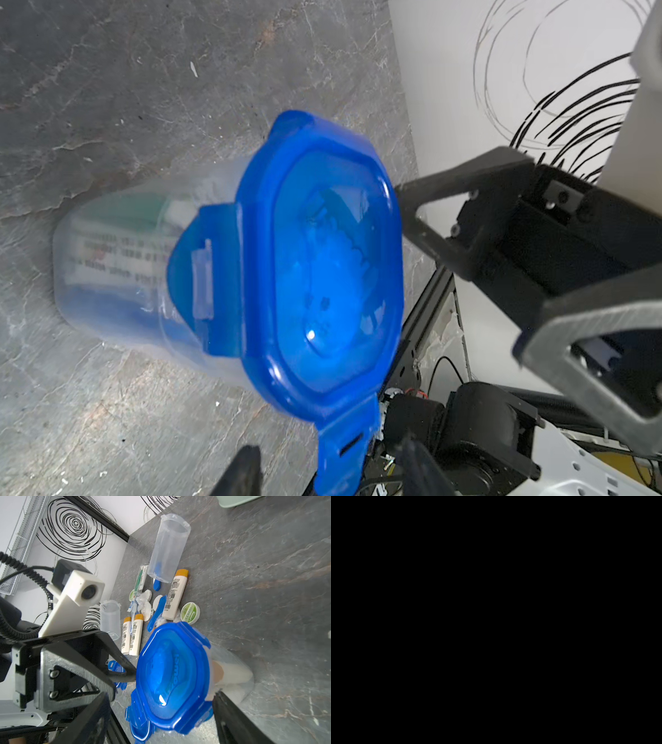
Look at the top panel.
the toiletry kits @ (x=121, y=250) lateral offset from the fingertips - left: 3.1 inches
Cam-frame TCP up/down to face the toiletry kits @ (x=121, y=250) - up
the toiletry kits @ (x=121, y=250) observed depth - 5.6 inches
